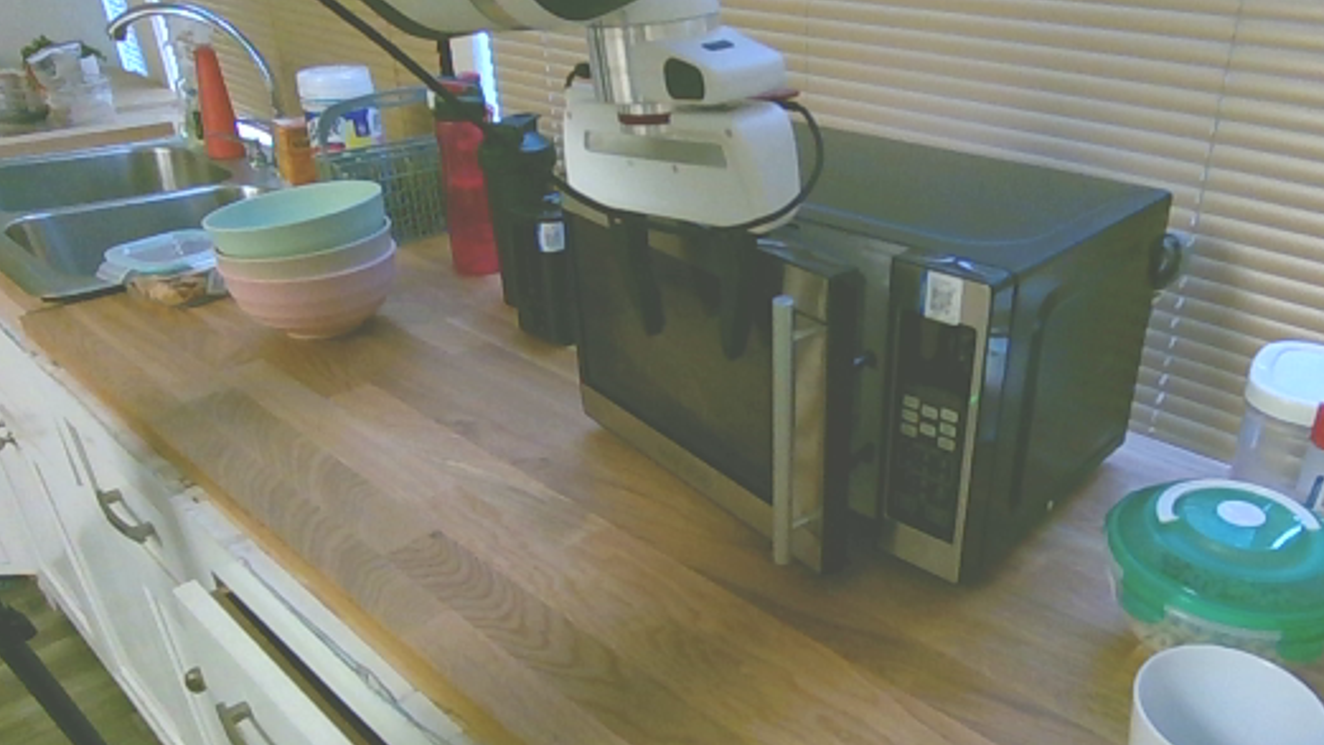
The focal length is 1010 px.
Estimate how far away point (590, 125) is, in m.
0.700
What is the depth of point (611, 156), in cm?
69.5
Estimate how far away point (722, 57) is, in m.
0.595
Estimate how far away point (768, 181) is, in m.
0.613
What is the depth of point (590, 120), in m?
0.694
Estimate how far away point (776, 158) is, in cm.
61.3
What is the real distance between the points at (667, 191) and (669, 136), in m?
0.037
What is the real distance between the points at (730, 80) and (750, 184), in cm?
6.0
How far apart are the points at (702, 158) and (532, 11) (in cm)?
13.8
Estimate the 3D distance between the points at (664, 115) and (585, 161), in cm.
10.3
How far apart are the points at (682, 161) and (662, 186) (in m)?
0.030
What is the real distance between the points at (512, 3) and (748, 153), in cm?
15.2
